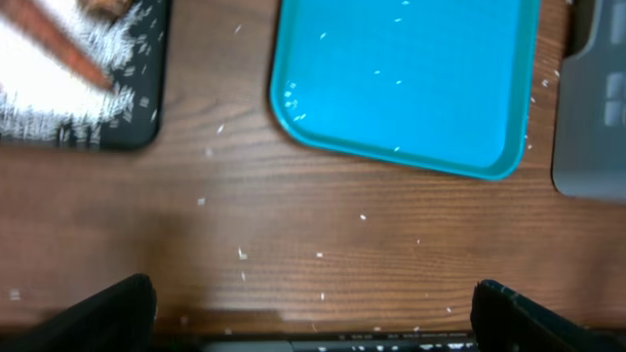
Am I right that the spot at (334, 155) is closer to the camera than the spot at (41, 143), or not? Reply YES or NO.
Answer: NO
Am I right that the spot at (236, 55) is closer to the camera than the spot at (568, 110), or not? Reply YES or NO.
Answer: YES
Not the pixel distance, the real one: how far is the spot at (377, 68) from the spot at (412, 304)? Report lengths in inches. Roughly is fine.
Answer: approx. 10in
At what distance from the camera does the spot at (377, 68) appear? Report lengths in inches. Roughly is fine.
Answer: approx. 13in
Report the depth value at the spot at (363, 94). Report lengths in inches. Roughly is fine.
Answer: approx. 13in
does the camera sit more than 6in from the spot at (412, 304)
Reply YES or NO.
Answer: YES
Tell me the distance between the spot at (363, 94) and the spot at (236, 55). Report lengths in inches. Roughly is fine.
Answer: approx. 5in
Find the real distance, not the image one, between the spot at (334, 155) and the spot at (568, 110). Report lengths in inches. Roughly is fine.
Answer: approx. 13in
